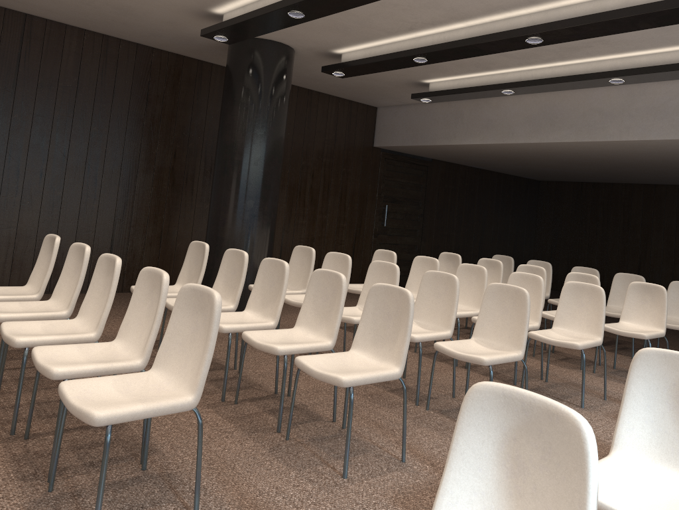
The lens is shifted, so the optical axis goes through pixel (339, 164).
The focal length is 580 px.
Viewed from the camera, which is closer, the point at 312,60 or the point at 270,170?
the point at 270,170

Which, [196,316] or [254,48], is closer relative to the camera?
[196,316]

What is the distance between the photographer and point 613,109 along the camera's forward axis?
7033 millimetres

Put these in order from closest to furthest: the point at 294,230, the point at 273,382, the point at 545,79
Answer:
the point at 273,382 < the point at 545,79 < the point at 294,230

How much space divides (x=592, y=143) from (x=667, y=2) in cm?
355

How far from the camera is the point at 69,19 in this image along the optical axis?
21.8 feet

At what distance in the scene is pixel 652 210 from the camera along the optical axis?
38.4ft

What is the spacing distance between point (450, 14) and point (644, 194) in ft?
28.3

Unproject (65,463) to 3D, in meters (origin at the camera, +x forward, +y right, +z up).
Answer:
(2.72, -1.28, -1.40)

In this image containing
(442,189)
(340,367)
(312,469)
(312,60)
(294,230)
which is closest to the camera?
(312,469)

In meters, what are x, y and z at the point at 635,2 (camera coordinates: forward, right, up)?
(4.35, 2.21, 1.22)

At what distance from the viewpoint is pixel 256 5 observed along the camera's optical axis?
212 inches

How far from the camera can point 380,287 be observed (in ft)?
11.4

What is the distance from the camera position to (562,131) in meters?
7.50

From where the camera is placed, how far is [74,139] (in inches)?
273

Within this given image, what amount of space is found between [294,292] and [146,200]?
9.36ft

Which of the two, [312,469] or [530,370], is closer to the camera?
[312,469]

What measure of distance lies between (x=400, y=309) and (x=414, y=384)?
1549 mm

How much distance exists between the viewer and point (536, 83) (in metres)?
6.56

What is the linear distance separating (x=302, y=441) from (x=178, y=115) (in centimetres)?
539

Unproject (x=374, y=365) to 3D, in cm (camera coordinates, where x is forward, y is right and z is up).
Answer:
(328, 20, -113)

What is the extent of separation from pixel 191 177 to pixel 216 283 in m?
3.29

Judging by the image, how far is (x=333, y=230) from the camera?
956cm
